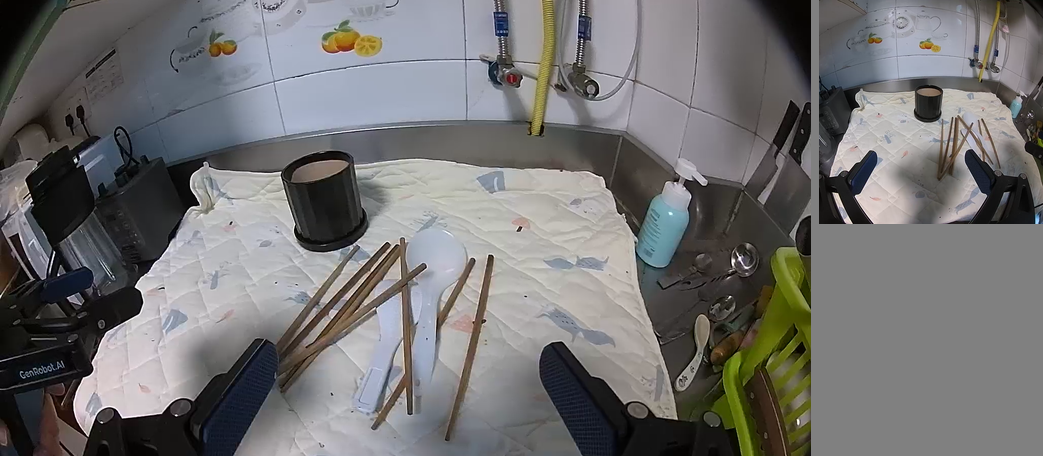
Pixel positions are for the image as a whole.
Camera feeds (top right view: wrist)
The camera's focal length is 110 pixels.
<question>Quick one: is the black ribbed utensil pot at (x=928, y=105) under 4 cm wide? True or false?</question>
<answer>false</answer>
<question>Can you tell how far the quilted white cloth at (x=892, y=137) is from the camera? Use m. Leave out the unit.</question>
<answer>0.345</answer>
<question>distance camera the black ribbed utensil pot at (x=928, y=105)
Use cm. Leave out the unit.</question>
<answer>35.9</answer>
